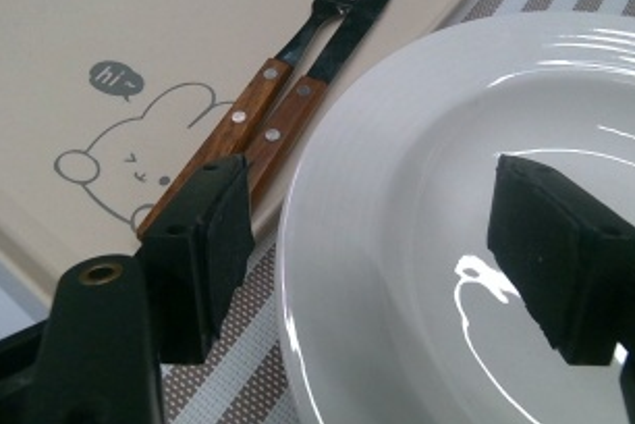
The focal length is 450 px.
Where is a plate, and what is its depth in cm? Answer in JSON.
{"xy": [625, 98], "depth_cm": 16.9}
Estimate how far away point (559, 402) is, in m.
0.130
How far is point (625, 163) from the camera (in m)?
0.171
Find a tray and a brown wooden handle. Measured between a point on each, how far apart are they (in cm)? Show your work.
Tray: at (90, 36), depth ≈ 22.9 cm
Brown wooden handle: at (272, 142), depth ≈ 17.6 cm
Gap across the image ≈ 11.7 cm
Depth gap = 22.9 - 17.6 = 5.3 cm
Distance = √(gap across the image² + depth gap²) = √(11.7² + 5.3²) = 12.8 cm
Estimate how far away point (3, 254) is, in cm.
15.5
